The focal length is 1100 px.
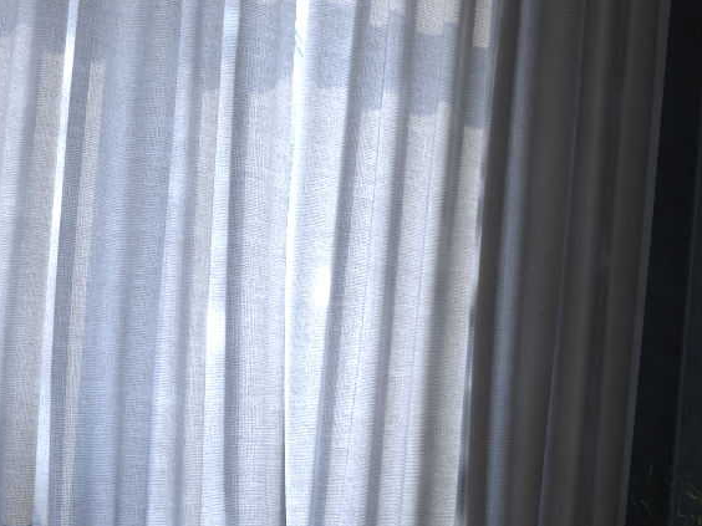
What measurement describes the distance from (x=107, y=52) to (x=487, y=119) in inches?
34.5

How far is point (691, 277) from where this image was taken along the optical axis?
299 centimetres

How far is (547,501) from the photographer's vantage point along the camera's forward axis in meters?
2.62

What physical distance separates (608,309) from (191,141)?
108 centimetres

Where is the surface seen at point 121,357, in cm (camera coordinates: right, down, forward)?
(-48, 20, 233)

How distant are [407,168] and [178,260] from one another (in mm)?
560

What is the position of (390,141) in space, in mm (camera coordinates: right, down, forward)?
(92, -280, 2579)

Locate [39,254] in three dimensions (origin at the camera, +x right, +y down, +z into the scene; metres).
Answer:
(-0.62, -0.01, 2.28)

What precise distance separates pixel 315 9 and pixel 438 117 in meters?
0.37

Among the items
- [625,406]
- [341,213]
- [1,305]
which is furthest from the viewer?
[625,406]

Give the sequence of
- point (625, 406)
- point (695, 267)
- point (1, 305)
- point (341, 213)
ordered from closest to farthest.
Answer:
point (1, 305)
point (341, 213)
point (625, 406)
point (695, 267)

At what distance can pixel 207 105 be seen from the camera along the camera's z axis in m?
2.38

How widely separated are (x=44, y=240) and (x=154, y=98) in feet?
1.22

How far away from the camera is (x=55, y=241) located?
2.33 metres

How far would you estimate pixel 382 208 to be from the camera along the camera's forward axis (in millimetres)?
2562

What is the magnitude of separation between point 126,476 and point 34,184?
617 mm

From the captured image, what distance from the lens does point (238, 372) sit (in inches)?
92.8

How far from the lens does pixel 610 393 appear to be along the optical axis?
8.73 feet

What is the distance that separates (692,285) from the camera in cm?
298

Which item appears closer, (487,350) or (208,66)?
(208,66)

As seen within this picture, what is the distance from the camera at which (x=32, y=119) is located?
2.31m

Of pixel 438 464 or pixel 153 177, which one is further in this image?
pixel 438 464

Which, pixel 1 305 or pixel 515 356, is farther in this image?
pixel 515 356
